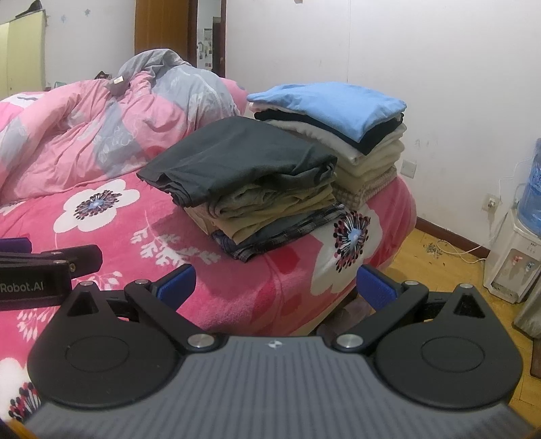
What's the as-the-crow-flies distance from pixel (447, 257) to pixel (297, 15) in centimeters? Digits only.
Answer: 189.4
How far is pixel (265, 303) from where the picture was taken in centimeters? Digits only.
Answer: 33.6
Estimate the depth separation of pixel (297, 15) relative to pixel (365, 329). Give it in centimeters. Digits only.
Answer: 135.2
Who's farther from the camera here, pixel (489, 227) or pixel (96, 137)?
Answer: pixel (489, 227)
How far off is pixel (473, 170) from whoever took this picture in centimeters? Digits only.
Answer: 106.1
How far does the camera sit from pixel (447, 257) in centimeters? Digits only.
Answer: 117.8
